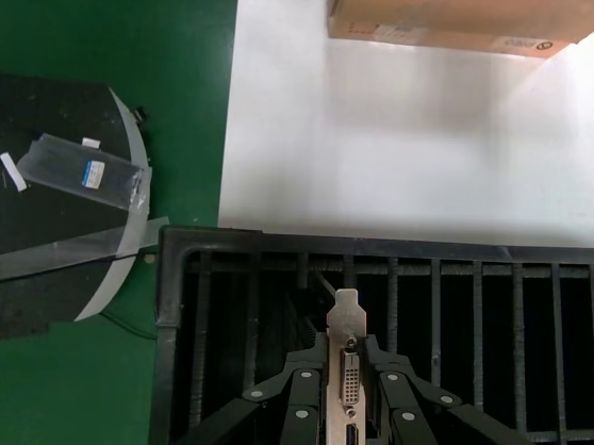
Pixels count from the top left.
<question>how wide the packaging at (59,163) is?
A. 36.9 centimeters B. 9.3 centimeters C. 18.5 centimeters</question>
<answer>B</answer>
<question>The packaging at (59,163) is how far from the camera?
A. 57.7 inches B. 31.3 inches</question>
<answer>B</answer>
